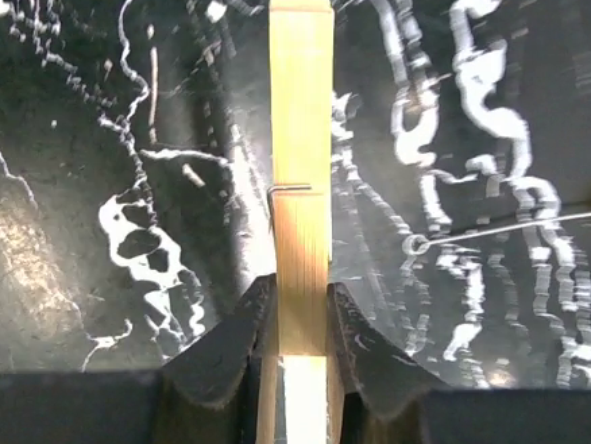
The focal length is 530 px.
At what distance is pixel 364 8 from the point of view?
0.721 ft

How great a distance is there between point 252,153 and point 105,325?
93 mm

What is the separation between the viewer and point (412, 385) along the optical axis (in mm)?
78

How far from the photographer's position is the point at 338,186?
230 mm

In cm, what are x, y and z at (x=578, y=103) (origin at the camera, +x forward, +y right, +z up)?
(25.3, 13.9, 5.8)

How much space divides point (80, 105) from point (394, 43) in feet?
0.428

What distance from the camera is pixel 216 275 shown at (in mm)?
224

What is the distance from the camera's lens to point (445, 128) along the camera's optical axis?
0.781 feet

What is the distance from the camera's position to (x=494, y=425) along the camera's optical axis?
0.035 meters

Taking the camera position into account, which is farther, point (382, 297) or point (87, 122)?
point (382, 297)

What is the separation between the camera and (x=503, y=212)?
0.253m

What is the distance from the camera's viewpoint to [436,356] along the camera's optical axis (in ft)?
0.846

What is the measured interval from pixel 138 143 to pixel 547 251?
0.665ft

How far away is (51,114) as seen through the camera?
0.198m

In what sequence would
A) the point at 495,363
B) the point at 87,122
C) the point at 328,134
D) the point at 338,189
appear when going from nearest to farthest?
the point at 328,134 < the point at 87,122 < the point at 338,189 < the point at 495,363

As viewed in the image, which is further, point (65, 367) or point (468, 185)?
point (468, 185)

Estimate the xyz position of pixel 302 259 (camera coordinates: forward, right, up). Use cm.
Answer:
(12.7, 0.2, -0.9)

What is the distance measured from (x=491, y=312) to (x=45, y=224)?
0.683 ft

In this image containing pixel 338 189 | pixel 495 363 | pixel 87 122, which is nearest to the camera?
pixel 87 122

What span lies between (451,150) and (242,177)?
0.097 m

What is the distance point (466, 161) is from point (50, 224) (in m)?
0.181

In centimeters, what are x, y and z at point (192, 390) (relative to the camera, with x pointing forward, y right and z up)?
(7.3, -1.4, -2.3)

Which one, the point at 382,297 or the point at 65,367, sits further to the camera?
the point at 382,297
